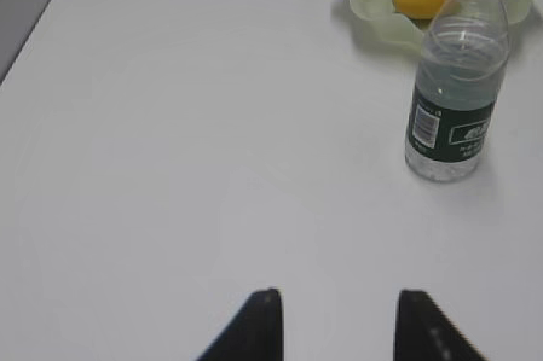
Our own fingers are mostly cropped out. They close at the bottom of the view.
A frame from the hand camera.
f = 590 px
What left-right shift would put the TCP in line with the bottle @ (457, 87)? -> 3.3 inches right.
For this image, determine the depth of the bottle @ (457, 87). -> Around 15.4 inches.
